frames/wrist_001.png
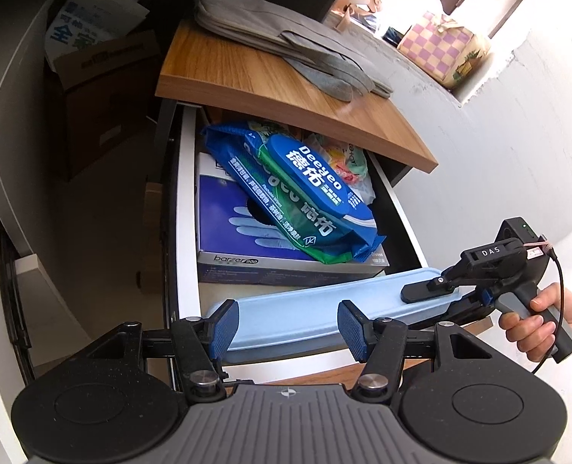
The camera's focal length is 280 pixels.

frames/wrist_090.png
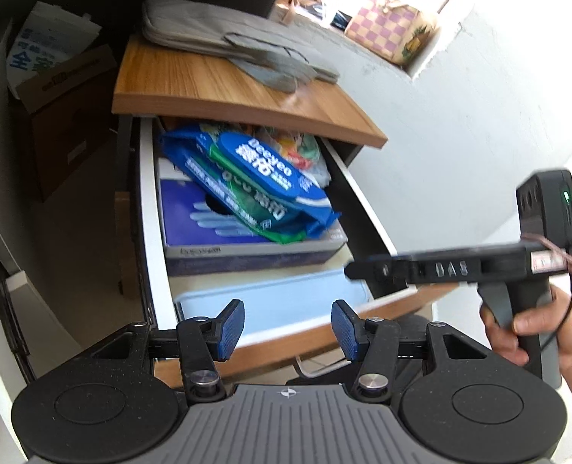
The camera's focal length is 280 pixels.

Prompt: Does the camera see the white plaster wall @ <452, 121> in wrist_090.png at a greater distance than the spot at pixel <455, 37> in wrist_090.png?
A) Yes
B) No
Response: A

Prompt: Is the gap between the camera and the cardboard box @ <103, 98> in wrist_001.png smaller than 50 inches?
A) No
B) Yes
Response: B

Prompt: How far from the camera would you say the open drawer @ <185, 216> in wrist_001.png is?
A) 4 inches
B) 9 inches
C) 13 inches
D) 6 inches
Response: B

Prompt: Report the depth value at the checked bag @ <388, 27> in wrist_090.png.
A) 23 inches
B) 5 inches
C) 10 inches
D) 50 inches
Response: A

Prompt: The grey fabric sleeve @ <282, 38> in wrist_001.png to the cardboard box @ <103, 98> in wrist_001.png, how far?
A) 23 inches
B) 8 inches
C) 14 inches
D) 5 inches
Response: A

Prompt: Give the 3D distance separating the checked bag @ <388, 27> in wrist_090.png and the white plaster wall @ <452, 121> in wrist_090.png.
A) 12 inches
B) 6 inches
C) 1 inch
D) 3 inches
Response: A

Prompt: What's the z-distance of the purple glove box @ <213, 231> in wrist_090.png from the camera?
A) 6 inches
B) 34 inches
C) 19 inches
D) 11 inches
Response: D

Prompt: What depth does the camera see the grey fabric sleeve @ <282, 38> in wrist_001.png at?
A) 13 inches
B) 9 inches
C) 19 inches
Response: A

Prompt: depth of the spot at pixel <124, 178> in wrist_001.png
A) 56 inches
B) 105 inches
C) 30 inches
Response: C

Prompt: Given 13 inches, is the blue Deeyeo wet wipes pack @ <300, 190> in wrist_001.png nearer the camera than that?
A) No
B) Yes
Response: B

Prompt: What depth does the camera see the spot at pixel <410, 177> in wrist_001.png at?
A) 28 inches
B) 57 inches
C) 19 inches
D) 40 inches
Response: A

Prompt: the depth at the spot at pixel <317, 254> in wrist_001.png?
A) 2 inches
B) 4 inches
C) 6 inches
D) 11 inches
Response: D

